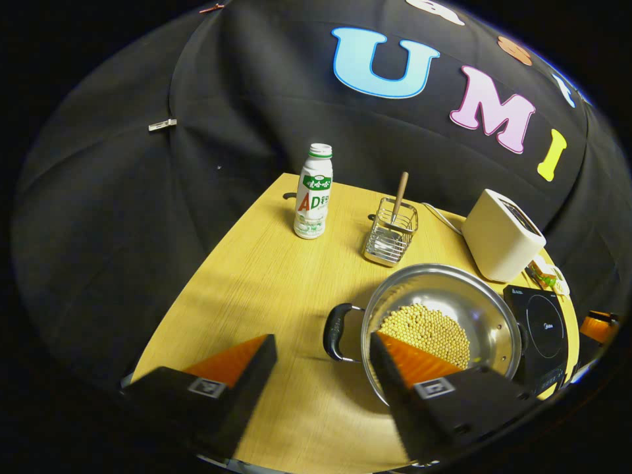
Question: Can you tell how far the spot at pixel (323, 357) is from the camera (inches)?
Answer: Estimated at 9.2 in.

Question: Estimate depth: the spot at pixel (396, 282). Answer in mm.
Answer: Looks like 270 mm.

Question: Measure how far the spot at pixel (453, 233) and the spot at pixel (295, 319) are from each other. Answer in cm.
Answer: About 51.4 cm, straight-line.

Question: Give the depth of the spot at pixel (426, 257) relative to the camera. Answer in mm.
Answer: Approximately 424 mm.

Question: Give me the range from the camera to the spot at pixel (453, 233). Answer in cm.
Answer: Estimated at 52.4 cm.

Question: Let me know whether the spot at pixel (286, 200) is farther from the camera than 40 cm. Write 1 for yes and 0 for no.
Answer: 1

